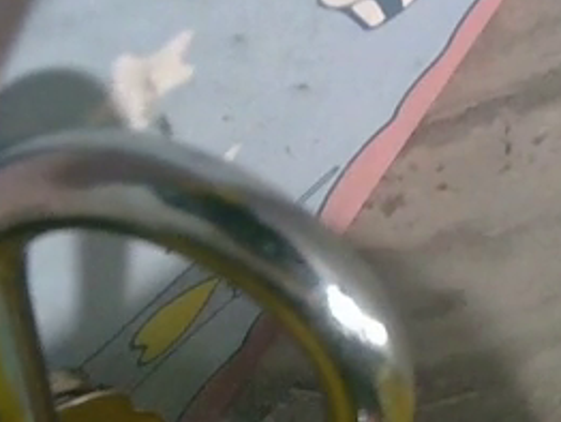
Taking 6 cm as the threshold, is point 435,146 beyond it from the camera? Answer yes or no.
yes

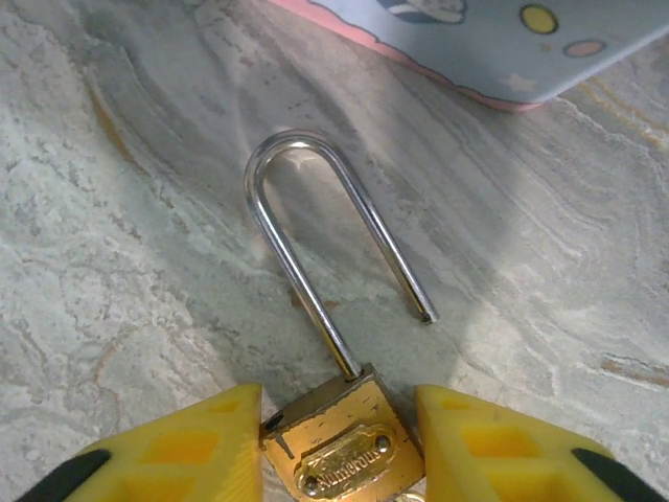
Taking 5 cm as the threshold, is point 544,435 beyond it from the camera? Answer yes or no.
yes

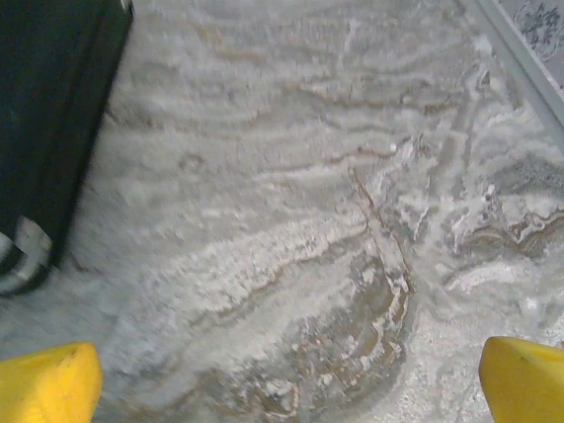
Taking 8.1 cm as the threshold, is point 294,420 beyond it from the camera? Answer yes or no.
yes

